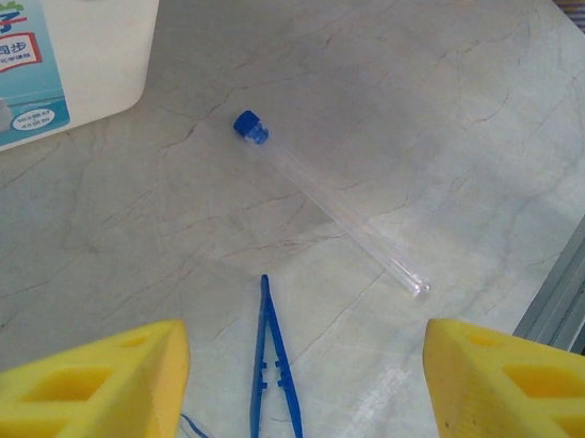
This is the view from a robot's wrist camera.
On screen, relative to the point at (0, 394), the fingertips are higher.
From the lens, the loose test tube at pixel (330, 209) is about 0.270 m away.
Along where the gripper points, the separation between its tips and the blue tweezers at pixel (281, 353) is 0.091 m.
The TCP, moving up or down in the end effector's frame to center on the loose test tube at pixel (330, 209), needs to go 0.061 m down.
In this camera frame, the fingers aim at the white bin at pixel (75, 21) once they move up.
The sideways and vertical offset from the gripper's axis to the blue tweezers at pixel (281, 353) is 0.012 m left and 0.105 m down.
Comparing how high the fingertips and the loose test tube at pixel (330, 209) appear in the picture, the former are lower.
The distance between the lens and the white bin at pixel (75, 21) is 0.157 m.
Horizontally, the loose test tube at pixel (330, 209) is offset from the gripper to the right.
